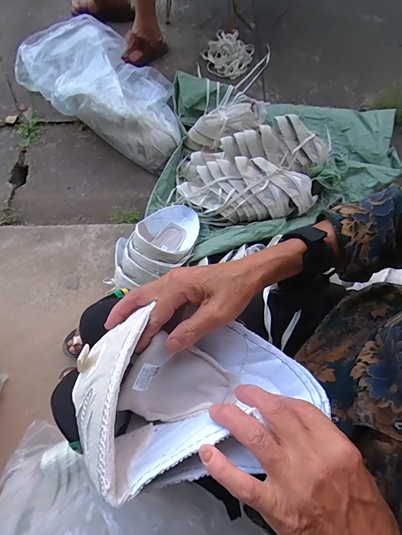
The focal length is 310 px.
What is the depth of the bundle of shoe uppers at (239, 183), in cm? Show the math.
Edge pixels: (178, 184), (317, 199)
Actual size ≈ 33.5 cm
Size in the image = √((317 − 178)² + (199 − 184)²) = 140 px
Distance from the camera = focal length × actual size / size in the image = 310 × 33.5 / 140 = 74.2 cm
